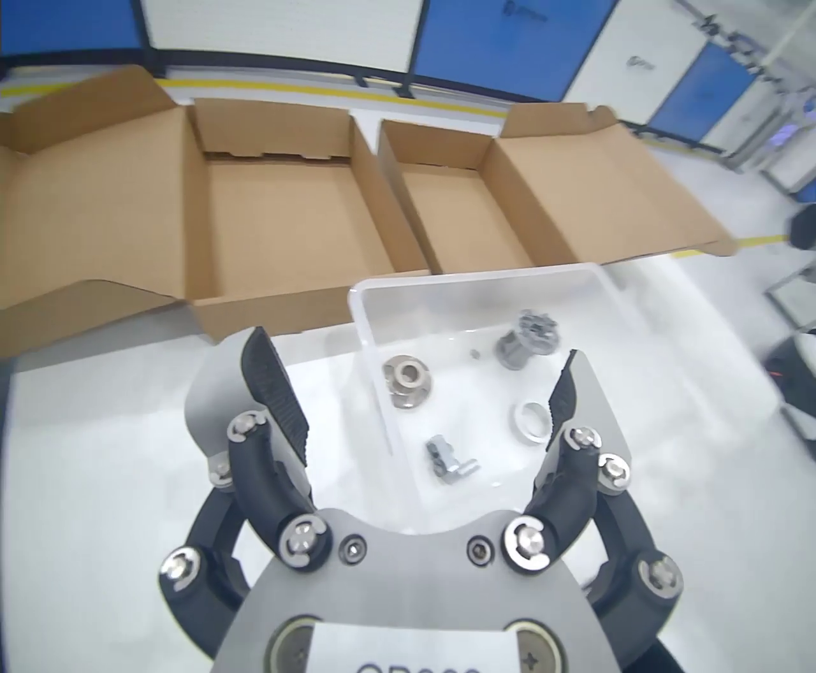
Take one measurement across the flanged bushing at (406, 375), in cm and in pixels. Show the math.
True span ≈ 5.6 cm
Edge pixels: (400, 355), (416, 407)
Span in pixels = √((416 − 400)² + (407 − 355)²) = 54 px
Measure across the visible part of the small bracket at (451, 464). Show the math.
True span ≈ 4.5 cm
Edge pixels: (426, 446), (466, 475)
Span in pixels = √((466 − 426)² + (475 − 446)²) = 49 px
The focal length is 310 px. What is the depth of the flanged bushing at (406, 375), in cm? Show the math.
Distance = focal length × true span ÷ span in pixels = 310 × 5.6 ÷ 54 = 32.1 cm
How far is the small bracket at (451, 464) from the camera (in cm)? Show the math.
Distance = focal length × true span ÷ span in pixels = 310 × 4.5 ÷ 49 = 28.5 cm
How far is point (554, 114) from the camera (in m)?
0.512
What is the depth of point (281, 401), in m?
0.101
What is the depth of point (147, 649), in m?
0.185
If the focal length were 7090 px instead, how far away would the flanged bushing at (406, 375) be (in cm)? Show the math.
Distance = focal length × true span ÷ span in pixels = 7090 × 5.6 ÷ 54 = 735.3 cm
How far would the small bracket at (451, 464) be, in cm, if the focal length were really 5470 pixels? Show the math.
Distance = focal length × true span ÷ span in pixels = 5470 × 4.5 ÷ 49 = 502.3 cm
